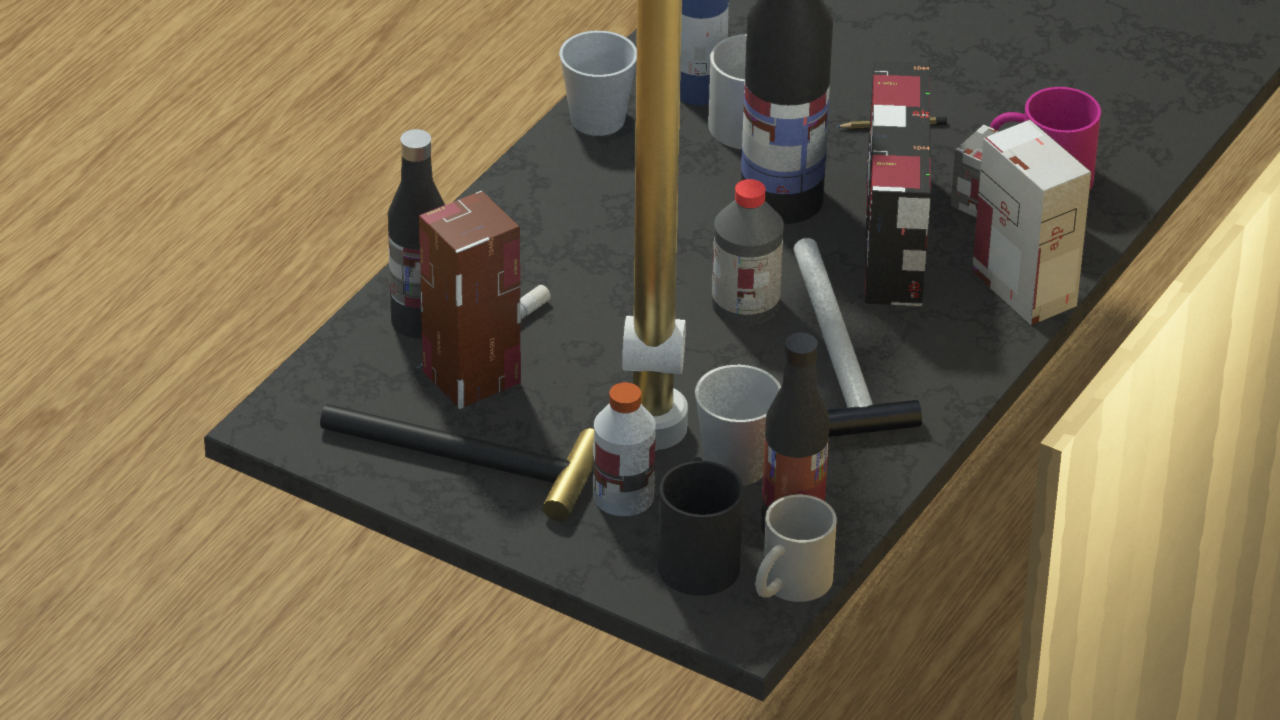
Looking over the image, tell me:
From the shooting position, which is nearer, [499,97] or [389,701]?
[389,701]

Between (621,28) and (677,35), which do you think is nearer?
(677,35)

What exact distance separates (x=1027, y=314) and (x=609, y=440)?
1.720ft

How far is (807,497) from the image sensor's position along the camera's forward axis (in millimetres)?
3945

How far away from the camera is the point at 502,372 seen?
4157 mm

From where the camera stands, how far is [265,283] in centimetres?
536.2

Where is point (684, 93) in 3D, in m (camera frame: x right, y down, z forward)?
(0.048, -0.289, 4.535)

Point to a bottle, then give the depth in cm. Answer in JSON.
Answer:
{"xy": [796, 429], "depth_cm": 391.1}

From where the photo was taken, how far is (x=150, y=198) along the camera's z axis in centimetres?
549.3

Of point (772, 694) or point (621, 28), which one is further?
point (621, 28)

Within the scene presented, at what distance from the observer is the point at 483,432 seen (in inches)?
162.40

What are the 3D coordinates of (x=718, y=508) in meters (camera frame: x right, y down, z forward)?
(0.075, 0.141, 3.975)

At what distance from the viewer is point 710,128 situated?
450.0 centimetres

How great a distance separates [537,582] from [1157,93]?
1.027 m

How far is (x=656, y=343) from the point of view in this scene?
4.031 m

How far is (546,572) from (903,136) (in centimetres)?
62.8

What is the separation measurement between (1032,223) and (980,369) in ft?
0.512

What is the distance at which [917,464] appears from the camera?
4.098m

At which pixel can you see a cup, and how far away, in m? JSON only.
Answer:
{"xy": [598, 80], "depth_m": 4.434}
